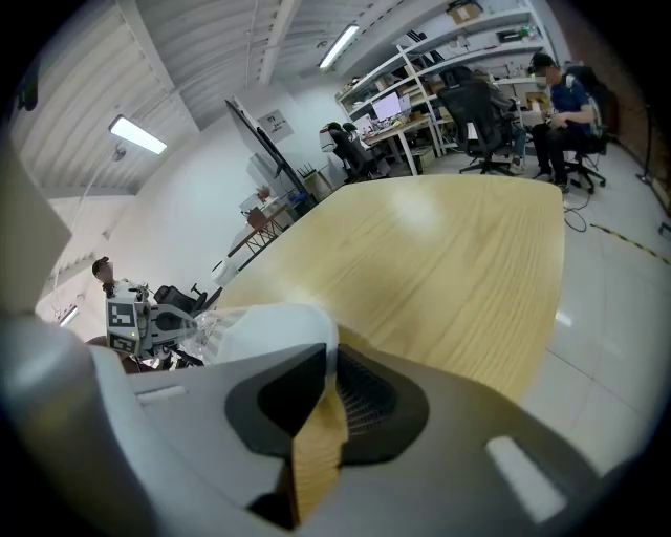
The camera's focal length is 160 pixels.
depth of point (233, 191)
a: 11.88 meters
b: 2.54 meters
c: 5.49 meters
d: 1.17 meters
b
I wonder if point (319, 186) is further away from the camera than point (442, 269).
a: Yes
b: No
a
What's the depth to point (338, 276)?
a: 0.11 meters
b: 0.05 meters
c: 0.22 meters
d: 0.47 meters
c
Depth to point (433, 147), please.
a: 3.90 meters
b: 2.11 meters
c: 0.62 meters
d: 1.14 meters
b
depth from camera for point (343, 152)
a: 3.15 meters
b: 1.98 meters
b
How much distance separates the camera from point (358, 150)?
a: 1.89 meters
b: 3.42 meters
a
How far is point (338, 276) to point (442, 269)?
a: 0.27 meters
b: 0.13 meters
b
